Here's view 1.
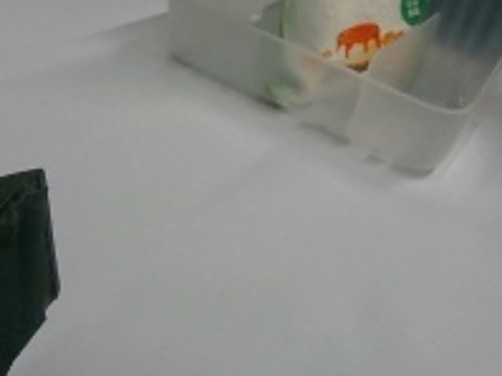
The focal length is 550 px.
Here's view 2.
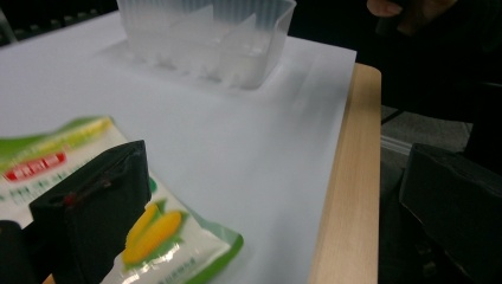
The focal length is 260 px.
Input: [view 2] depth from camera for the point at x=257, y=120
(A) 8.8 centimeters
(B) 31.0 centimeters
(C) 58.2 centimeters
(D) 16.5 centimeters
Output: (B)
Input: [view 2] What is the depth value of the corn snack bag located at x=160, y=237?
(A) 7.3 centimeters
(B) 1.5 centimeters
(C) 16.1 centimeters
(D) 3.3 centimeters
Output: (C)
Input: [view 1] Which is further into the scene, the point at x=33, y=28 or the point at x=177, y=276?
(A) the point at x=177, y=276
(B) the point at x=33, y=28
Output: (B)
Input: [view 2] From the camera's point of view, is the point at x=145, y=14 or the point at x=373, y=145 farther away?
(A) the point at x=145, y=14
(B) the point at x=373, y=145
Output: (A)
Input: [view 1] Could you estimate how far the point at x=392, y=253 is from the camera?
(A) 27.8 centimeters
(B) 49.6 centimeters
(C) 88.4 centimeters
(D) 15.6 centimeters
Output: (A)
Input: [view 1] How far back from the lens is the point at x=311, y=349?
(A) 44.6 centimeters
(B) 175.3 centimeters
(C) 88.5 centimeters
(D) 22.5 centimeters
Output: (D)
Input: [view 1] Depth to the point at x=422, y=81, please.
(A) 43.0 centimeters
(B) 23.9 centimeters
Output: (A)
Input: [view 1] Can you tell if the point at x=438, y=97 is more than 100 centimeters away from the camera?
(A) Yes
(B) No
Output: (B)
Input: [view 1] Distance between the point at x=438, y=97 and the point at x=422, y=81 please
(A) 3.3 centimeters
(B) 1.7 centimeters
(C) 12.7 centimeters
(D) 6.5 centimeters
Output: (B)
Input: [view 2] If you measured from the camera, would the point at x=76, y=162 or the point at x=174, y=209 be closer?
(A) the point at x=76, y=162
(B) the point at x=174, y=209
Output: (B)
